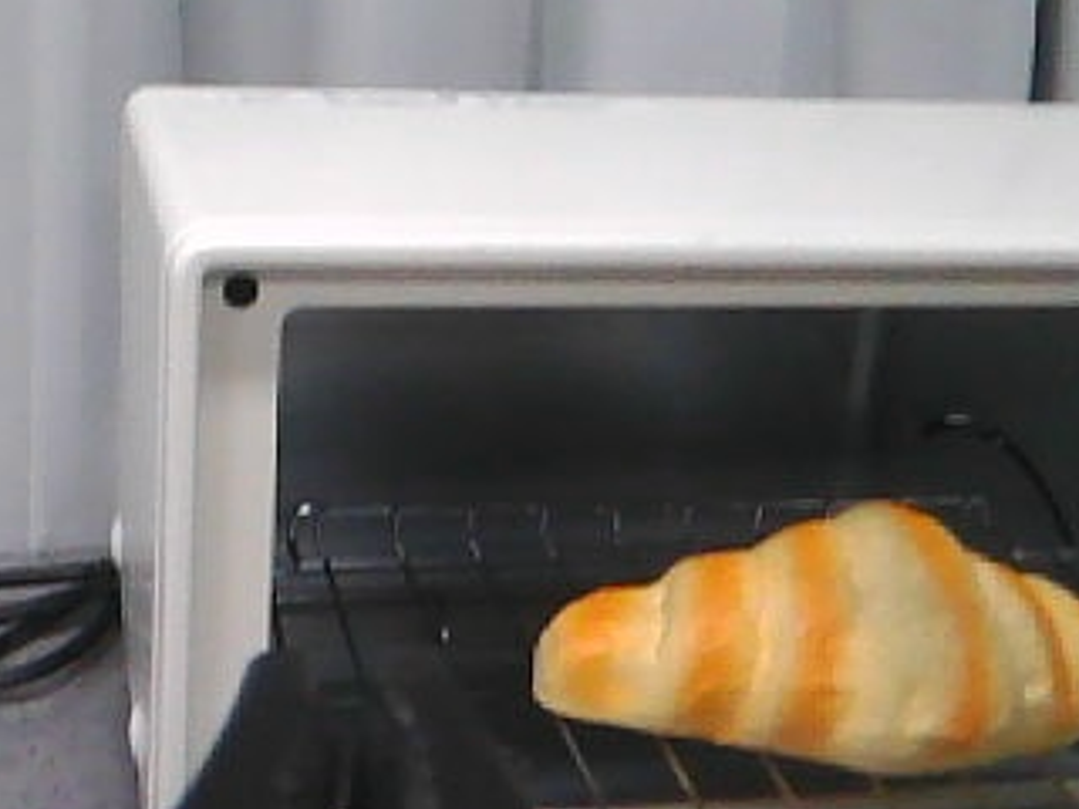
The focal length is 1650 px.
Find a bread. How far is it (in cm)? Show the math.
Location: (864, 645)
Edge pixels: (833, 762), (880, 503)
Size in pixels = √((880 − 833)² + (762 − 503)²) = 263 px
Actual size ≈ 6.7 cm
Depth = focal length × actual size / size in pixels = 1650 × 6.7 / 263 = 42.0 cm
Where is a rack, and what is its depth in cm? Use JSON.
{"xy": [460, 578], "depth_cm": 60.4}
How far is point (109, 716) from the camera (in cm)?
55.0
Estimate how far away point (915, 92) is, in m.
0.736
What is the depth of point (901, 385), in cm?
63.6
